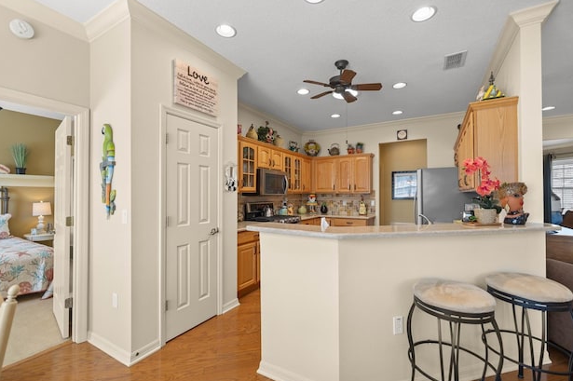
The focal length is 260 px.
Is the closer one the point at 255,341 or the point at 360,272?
the point at 360,272

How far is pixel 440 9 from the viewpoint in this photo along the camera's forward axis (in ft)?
6.66

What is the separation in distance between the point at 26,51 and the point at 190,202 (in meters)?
1.64

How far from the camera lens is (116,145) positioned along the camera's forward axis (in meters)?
2.12

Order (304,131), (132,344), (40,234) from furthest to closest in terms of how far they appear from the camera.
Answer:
(304,131) → (40,234) → (132,344)

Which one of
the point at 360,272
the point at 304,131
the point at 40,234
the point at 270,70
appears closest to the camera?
the point at 360,272

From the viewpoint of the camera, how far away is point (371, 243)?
1655mm

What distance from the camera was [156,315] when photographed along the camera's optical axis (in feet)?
7.22

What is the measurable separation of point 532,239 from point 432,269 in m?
0.81

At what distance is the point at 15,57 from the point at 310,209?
5.02m

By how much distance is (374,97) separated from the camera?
3.88 m

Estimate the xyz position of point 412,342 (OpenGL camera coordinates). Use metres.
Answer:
(0.74, -0.90, -1.54)

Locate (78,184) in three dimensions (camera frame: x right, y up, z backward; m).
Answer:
(-1.79, 0.05, -2.27)

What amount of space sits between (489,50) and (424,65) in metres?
0.57

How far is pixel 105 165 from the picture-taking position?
2150 millimetres

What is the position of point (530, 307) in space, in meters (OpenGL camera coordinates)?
(1.35, -0.65, -1.44)

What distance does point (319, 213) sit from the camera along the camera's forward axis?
5878 mm

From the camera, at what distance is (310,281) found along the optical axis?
171 centimetres

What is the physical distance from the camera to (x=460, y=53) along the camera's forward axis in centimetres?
263

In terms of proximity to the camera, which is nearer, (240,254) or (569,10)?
(569,10)

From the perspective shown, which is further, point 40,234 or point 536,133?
point 40,234

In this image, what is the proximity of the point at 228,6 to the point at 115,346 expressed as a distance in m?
2.80

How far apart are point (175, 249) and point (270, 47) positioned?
2107 mm
